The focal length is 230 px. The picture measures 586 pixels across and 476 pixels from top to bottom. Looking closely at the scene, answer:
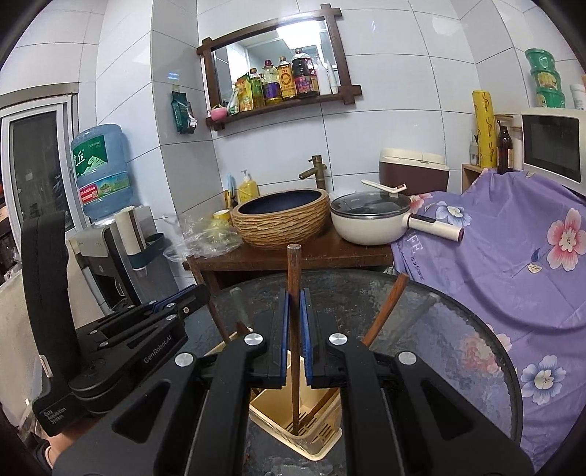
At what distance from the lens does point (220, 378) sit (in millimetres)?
59

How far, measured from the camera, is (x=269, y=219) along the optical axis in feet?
2.37

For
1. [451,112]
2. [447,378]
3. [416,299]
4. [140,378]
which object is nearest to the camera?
[140,378]

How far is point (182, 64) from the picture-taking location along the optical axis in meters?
0.78

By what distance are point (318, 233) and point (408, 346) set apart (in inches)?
22.03

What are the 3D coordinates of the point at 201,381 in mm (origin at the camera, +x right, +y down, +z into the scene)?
(-33, 52, 64)

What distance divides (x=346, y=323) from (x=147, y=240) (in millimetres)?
830

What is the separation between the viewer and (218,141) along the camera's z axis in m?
1.09

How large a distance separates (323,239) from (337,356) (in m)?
0.75

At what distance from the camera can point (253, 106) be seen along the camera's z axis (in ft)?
2.96

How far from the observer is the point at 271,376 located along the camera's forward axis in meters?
0.07

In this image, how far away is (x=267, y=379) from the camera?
0.216 ft

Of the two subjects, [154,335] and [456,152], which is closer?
[154,335]

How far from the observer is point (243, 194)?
1094mm

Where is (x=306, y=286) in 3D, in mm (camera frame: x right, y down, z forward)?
(36, 131, 584)

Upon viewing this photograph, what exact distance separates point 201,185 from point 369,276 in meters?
0.85

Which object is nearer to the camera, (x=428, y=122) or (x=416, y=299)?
(x=416, y=299)
